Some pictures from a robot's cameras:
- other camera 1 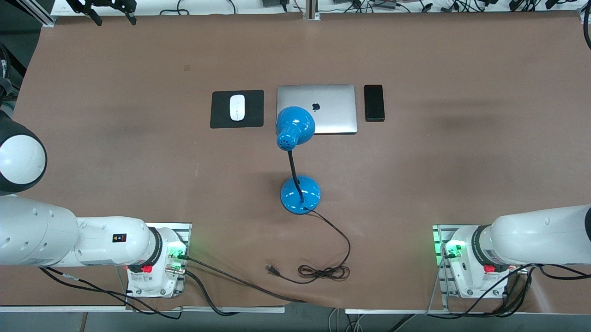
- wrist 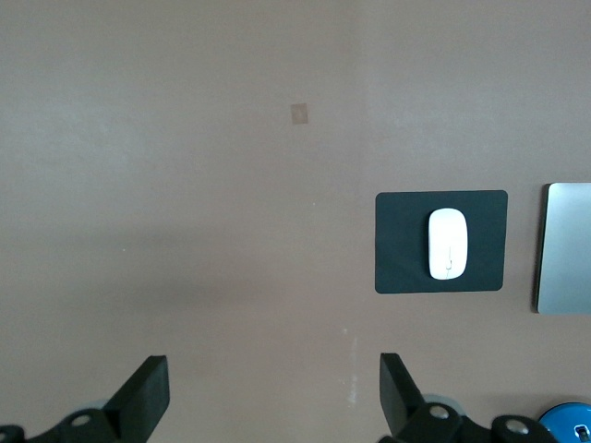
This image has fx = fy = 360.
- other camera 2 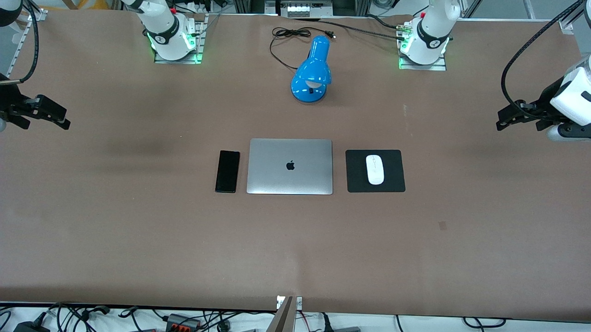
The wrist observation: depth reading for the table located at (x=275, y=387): 0.60 m.
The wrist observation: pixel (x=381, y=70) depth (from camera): 0.52 m.
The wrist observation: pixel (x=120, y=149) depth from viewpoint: 0.54 m.
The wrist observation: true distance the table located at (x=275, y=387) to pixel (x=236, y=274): 0.21 m.
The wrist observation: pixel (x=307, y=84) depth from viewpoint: 0.53 m.
